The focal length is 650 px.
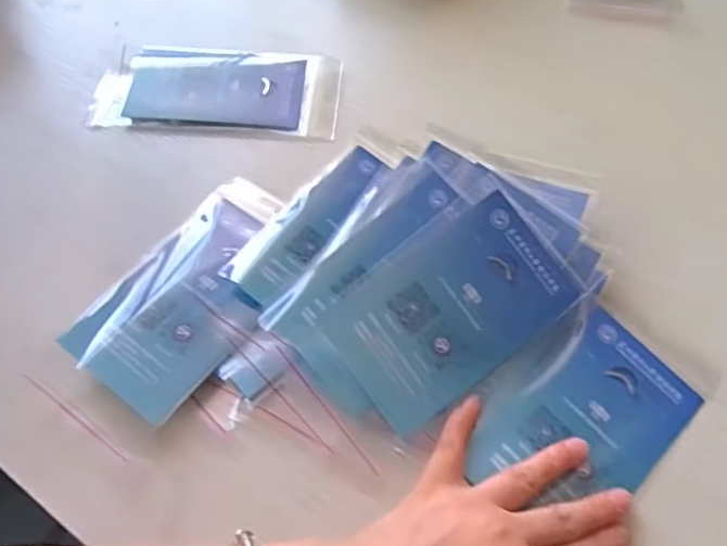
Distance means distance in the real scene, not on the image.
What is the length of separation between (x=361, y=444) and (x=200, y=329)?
118 millimetres

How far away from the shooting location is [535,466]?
326 millimetres

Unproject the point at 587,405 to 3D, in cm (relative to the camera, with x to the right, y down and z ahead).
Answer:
(12.6, 7.4, 35.8)

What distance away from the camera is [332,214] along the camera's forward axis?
420 mm

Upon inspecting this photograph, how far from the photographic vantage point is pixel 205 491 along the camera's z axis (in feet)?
1.127

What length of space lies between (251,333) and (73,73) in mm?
338

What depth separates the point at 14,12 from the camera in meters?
0.637

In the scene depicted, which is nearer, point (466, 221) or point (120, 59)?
point (466, 221)

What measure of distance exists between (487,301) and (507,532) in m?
0.128

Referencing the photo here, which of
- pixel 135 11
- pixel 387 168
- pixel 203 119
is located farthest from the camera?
pixel 135 11

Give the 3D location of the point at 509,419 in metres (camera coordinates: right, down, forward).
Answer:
(0.080, 0.080, 0.351)

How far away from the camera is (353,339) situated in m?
0.356

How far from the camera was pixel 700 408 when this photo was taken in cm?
36.5

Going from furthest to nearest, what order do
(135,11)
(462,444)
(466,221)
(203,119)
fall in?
(135,11) → (203,119) → (466,221) → (462,444)

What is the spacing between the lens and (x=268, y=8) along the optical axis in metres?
0.640

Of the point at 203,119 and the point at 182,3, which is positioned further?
the point at 182,3

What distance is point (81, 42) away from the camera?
1.902 ft

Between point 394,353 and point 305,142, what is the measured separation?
0.215 m

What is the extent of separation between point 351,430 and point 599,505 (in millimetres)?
133

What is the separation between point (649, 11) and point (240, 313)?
1.571ft

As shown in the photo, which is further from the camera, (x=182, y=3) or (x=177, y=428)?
(x=182, y=3)

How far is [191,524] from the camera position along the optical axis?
0.333m

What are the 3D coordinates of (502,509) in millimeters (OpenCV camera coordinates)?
(65, 110, 298)
